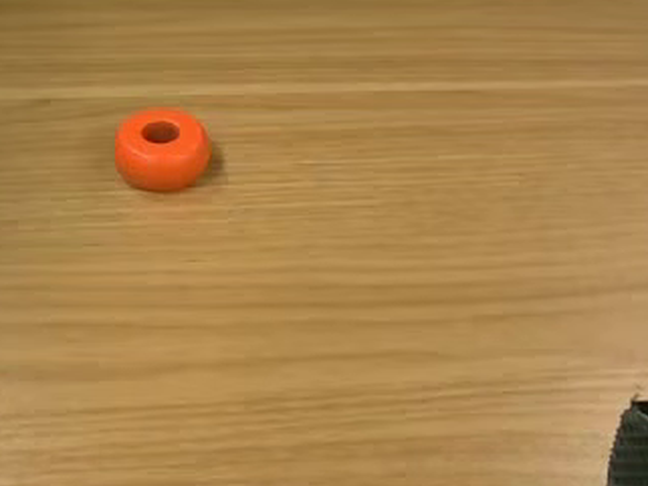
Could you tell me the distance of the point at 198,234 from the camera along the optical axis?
12.89 inches

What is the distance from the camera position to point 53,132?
0.366m

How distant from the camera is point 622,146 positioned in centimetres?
41.8

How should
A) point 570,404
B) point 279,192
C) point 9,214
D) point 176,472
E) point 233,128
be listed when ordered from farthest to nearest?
1. point 233,128
2. point 279,192
3. point 9,214
4. point 570,404
5. point 176,472

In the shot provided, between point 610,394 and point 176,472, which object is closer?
point 176,472

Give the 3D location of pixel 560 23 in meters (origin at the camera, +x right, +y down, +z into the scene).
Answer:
(0.152, -0.144, 0.516)

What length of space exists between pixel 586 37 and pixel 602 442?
12.03 inches

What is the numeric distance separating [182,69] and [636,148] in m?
0.241

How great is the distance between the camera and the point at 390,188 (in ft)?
1.205

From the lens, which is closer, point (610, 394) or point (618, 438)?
point (618, 438)

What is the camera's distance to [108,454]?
0.250m

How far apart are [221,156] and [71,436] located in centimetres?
16.0

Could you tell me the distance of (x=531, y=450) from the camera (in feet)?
0.906

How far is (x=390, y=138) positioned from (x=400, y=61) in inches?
3.09

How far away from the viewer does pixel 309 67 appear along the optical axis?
0.438m

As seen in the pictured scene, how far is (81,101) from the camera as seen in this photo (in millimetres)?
386

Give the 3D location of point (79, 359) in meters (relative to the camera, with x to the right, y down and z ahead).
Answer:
(-0.086, 0.041, 0.274)

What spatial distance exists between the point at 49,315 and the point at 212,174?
0.106 meters

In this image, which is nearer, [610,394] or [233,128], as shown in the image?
[610,394]

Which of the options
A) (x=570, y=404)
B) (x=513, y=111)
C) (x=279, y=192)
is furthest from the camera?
(x=513, y=111)

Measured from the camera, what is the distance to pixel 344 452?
0.264 meters

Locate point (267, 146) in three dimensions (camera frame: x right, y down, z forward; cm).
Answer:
(-2.8, -4.8, 38.0)

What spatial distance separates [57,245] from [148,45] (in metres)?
0.169
